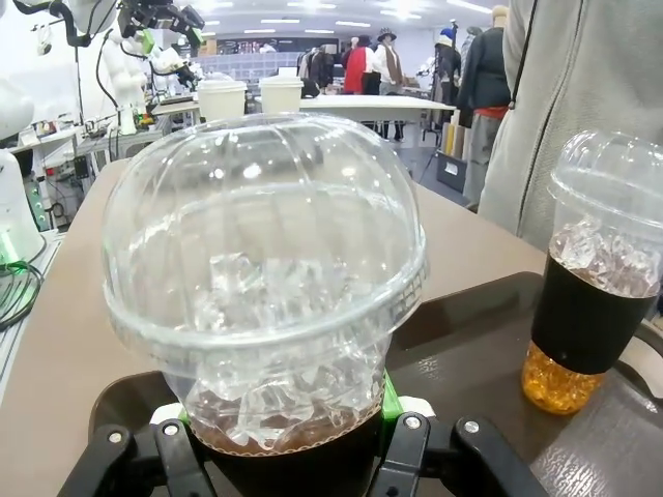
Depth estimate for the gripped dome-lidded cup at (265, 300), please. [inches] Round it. 3
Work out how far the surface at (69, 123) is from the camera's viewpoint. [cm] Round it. 196
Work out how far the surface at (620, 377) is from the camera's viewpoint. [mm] 229
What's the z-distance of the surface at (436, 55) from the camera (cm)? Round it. 404
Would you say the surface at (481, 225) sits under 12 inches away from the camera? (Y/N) N
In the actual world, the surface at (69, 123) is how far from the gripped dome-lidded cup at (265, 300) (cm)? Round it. 272
